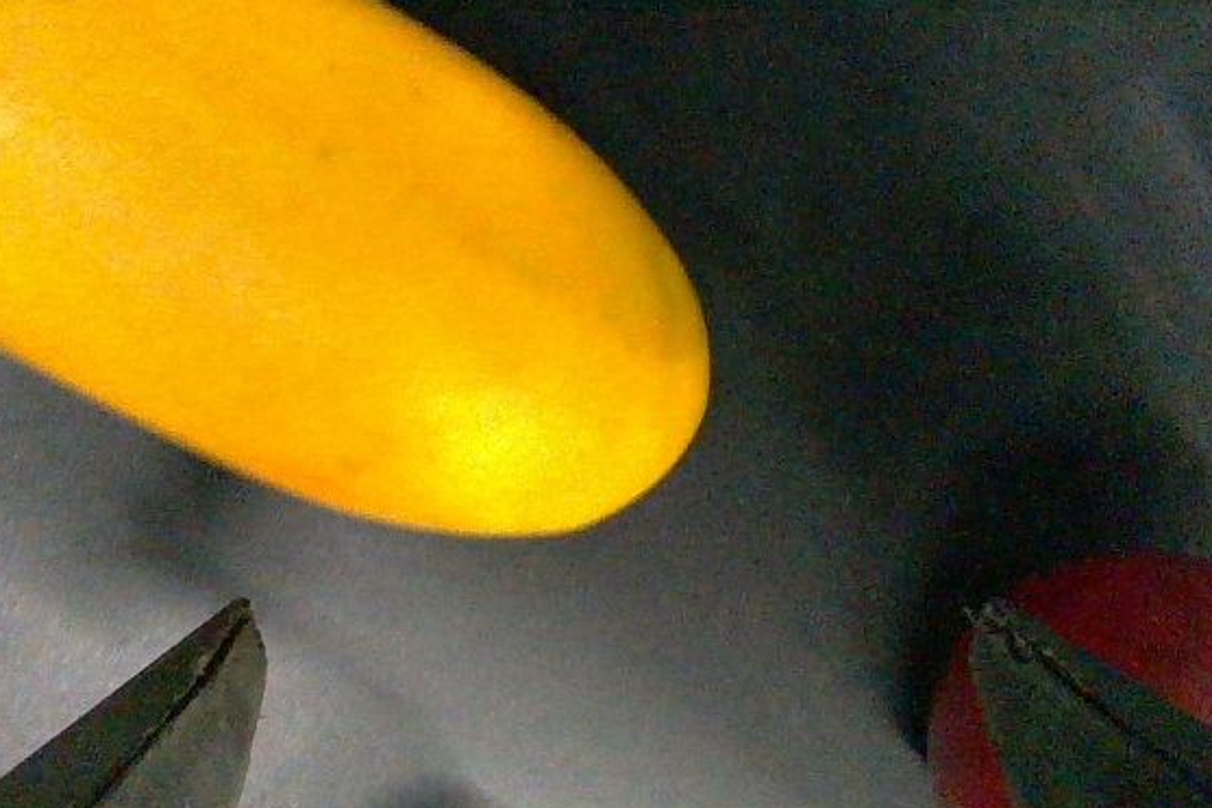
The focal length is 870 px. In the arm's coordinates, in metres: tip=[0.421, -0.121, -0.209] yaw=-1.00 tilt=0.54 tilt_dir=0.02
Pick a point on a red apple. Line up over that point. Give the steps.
Red apple: at (1145, 613)
Spot straight below the gripper: (486, 539)
Offset right in the image ≈ 0.099 m
Offset up in the image ≈ -0.007 m
Image right, in the arm's axes = (cos(yaw), sin(yaw)) = (cos(-1.00), sin(-1.00)) = (0.540, -0.841)
Image up, in the arm's axes = (-sin(yaw), cos(yaw)) = (0.841, 0.540)
Move = offset right × image right + offset up × image up = 0.099 × (0.540, -0.841) + (-0.007) × (0.841, 0.540) = (0.048, -0.087) m
Goal = tip + move = (0.421, -0.121) + (0.048, -0.087) = (0.469, -0.208) m
Distance to move = √(0.048² + (-0.087)²) = 0.099 m
Lined up already (within 0.02 m)? 0.099 ≥ 0.02, so no
